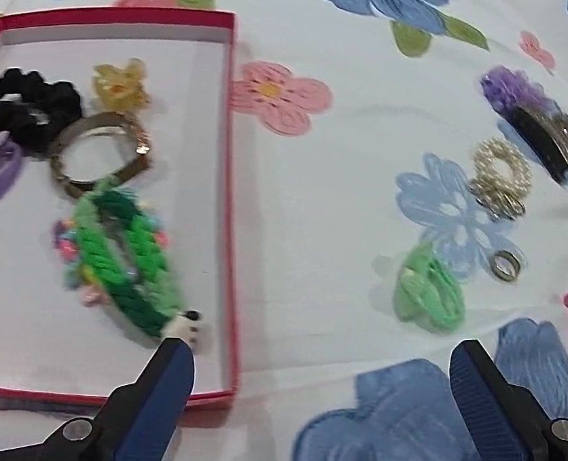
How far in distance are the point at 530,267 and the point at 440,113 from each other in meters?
0.152

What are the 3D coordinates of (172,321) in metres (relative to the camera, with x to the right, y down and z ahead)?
(-0.047, 0.038, 0.170)

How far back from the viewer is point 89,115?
0.810 feet

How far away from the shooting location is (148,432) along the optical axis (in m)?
0.081

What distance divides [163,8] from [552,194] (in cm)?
36.7

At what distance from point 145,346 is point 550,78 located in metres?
0.611

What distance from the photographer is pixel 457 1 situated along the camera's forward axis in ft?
1.598

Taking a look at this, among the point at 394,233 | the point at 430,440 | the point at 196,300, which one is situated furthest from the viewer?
the point at 394,233

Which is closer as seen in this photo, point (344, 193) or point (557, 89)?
point (344, 193)

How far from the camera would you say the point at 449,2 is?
18.98 inches

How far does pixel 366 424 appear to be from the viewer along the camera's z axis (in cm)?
15.6

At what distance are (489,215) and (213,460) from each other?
0.824 feet

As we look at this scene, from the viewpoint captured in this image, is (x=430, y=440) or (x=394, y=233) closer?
(x=430, y=440)

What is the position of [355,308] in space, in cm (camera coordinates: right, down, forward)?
(3.7, 4.0, 21.1)

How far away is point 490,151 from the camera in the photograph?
322 mm

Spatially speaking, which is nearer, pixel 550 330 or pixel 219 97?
pixel 550 330

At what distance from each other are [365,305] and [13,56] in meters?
0.322

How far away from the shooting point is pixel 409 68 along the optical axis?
35.5 centimetres

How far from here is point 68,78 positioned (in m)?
0.263

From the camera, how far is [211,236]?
0.214m

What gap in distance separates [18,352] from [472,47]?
1.711 ft

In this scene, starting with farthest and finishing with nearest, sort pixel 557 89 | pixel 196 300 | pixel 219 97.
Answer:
pixel 557 89
pixel 219 97
pixel 196 300

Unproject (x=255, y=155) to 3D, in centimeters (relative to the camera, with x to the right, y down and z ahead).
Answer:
(-1.8, -4.6, 25.7)
